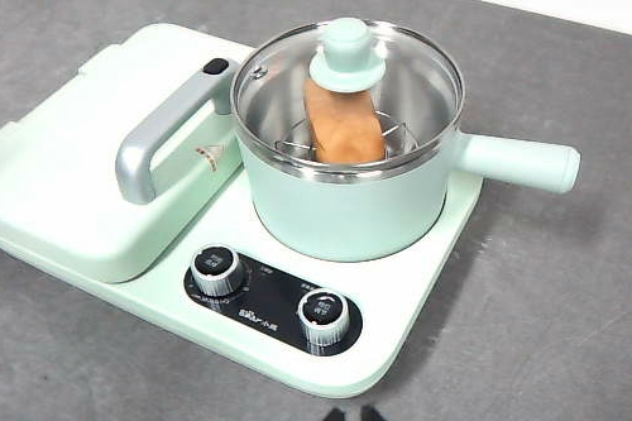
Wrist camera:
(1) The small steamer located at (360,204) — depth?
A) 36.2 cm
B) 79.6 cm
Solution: A
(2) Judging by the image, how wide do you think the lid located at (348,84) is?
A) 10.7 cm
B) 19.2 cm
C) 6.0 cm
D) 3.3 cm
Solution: A
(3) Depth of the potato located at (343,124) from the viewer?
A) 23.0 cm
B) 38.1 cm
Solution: B
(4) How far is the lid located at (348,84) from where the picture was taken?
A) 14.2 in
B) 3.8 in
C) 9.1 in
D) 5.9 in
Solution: A
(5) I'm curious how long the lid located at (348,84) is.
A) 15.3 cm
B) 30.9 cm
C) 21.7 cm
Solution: A
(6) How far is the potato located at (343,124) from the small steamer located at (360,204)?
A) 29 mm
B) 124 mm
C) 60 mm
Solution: C
